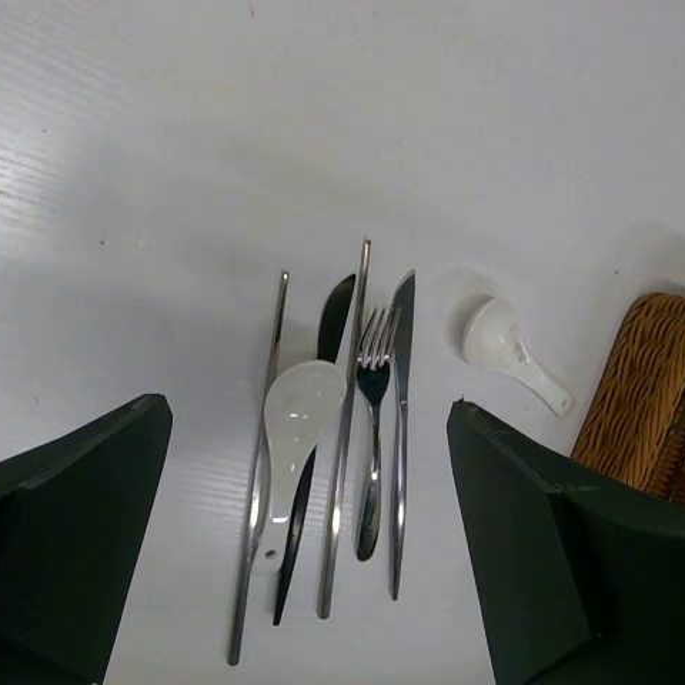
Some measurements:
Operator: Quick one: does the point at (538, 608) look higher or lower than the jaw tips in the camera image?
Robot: Lower
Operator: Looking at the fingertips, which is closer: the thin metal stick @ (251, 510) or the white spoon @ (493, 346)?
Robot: The thin metal stick
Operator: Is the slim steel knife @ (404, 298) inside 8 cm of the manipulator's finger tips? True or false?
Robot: False
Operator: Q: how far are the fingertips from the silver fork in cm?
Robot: 17.7 cm
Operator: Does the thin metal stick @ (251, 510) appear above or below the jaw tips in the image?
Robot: Below
